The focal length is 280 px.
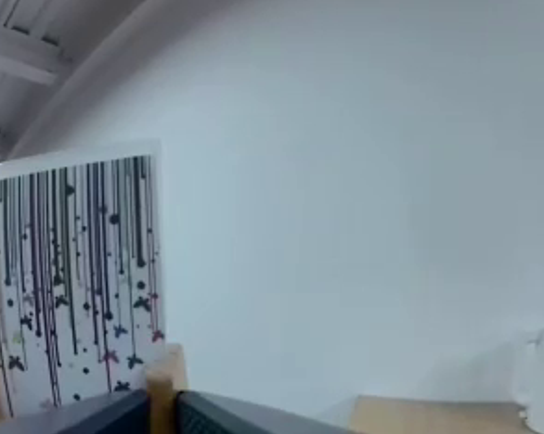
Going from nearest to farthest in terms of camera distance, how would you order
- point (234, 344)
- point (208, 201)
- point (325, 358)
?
point (325, 358) → point (234, 344) → point (208, 201)

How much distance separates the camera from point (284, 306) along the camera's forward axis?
0.886 metres

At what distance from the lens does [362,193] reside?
32.80 inches

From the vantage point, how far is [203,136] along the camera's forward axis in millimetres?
1097

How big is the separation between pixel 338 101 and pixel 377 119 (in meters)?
0.132

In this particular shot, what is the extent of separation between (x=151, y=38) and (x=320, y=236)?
1.349 metres

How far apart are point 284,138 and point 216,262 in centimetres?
49.4

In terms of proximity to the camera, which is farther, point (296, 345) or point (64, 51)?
point (64, 51)

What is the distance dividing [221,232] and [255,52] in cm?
69.3

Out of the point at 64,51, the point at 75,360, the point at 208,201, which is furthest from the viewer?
the point at 64,51

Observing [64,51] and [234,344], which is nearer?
[234,344]

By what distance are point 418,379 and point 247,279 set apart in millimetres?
595

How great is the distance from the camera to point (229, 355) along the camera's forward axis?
94.3 centimetres

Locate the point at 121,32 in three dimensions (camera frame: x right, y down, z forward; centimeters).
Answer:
(-77.2, -111.8, 134.4)

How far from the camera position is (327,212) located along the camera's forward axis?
0.870 metres

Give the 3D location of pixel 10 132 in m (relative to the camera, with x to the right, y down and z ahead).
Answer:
(-2.729, -1.076, 2.147)

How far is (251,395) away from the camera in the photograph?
88.3cm

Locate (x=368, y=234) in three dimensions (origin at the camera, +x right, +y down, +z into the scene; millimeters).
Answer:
(269, 45, 815)

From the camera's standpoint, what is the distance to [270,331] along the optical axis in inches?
35.19

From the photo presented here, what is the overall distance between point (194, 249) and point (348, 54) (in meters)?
0.862

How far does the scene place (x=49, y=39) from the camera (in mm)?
1498

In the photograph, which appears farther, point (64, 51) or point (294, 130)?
point (64, 51)

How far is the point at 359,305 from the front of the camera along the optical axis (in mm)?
799
